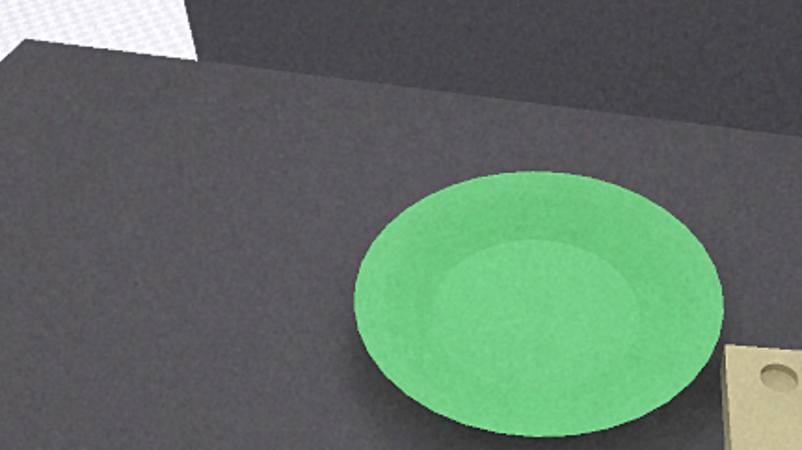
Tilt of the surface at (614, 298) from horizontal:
0°
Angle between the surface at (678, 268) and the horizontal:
28°
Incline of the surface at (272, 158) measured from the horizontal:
0°
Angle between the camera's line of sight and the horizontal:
42°
